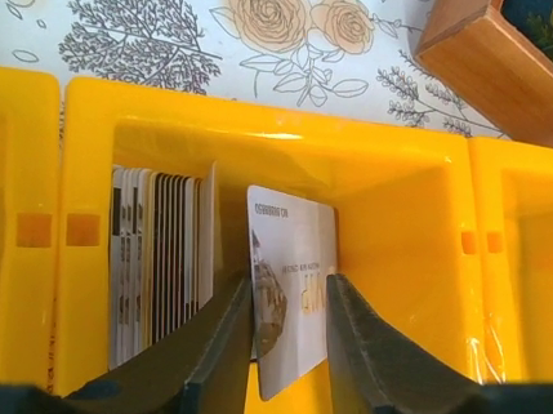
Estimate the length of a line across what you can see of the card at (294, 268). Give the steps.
Actual size ≈ 5.2 cm
Opposite edges: (290, 196), (300, 376)
Size in pixels = √((300 − 290)² + (376 − 196)²) = 180 px
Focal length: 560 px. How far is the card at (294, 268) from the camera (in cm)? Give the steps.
Depth = focal length × actual size / size in pixels = 560 × 5.2 / 180 = 16.2 cm
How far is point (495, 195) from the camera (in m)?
0.176
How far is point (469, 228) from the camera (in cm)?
17.0
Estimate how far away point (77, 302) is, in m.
0.113
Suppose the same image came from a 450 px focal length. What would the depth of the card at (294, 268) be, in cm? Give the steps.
Depth = focal length × actual size / size in pixels = 450 × 5.2 / 180 = 13.0 cm
